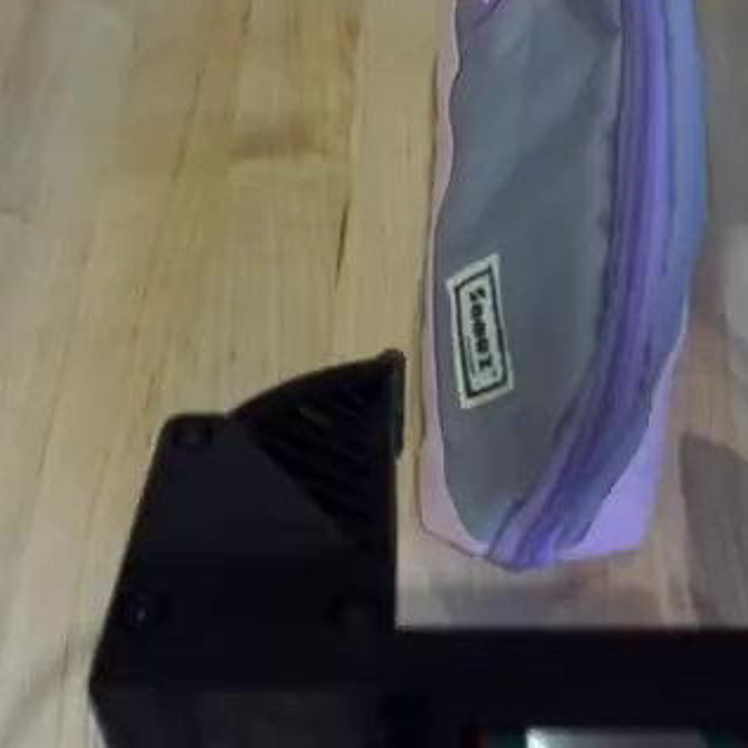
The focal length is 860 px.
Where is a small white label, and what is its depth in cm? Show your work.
Position in the image: (477, 331)
Edge pixels: (470, 265), (487, 401)
Size in pixels = sqrt((487 - 470)^2 + (401 - 265)^2) = 137 px
Physical size: about 4.1 cm
Depth = focal length * physical size / size in pixels = 860 * 4.1 / 137 = 25.7 cm
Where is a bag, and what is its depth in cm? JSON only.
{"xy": [572, 130], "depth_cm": 23.0}
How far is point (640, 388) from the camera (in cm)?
21.0
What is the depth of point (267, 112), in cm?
33.7
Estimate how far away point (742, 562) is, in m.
0.269
